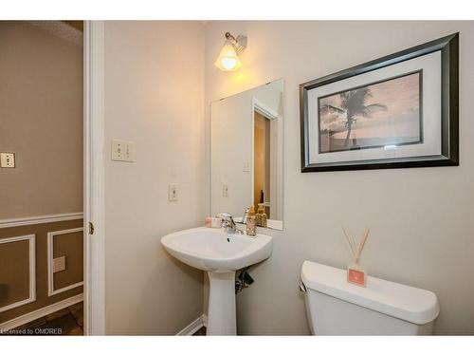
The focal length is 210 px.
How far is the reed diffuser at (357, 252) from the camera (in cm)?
81.6
